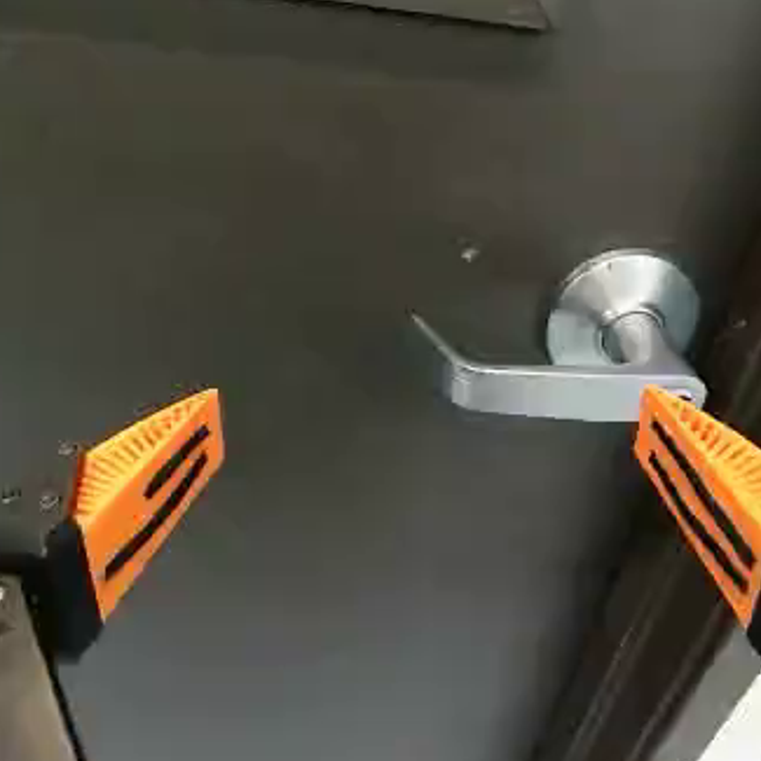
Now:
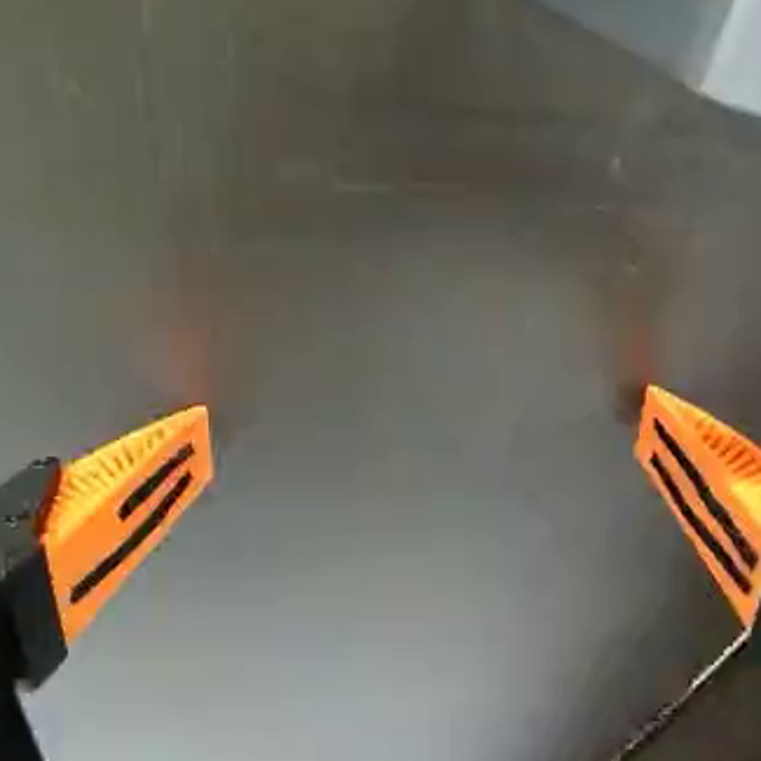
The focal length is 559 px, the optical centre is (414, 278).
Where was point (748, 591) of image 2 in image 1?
on the gripper
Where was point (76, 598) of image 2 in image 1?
on the gripper
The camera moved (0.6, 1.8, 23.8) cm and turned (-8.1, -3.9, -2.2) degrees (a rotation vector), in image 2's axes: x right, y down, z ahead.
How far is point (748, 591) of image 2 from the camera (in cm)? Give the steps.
In image 1: it moves with the camera, so can't triangulate
Depth by eye ≈ 12.3 cm
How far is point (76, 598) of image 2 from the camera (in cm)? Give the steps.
In image 1: it moves with the camera, so can't triangulate
Depth by eye ≈ 11.9 cm
